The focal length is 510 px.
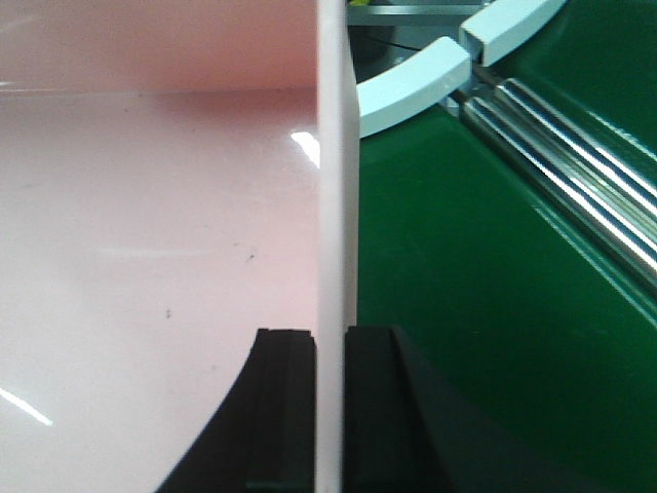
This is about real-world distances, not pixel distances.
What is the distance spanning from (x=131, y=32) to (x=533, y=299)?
13.49 inches

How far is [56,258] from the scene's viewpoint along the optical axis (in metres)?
0.200

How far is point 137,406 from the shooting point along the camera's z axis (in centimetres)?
19.1

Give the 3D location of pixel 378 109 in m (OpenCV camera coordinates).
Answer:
(0.049, -0.114, 0.482)

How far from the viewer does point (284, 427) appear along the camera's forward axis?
3.03 inches

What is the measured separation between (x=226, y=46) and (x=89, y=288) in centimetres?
10.5

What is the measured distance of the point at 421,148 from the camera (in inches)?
19.43

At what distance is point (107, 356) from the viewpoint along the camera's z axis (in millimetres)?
194

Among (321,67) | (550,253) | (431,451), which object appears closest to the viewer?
(431,451)

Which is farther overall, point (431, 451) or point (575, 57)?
point (575, 57)

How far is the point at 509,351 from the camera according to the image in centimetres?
39.1

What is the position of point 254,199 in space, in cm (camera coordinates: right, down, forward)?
(-2.8, -1.2, 19.6)

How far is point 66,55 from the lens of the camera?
191 millimetres

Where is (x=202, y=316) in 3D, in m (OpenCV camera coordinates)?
(-0.047, 0.033, 0.192)

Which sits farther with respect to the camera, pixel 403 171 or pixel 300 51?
pixel 403 171

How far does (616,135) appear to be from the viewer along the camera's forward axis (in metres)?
0.465

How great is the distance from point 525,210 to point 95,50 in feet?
1.193

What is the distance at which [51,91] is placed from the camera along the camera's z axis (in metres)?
0.204

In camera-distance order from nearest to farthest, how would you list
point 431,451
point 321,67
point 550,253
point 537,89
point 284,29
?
point 431,451 → point 321,67 → point 284,29 → point 550,253 → point 537,89

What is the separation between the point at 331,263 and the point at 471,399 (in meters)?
0.314

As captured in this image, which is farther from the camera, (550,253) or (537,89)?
(537,89)

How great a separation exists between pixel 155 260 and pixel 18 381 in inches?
2.71

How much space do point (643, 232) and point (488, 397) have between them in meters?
0.185
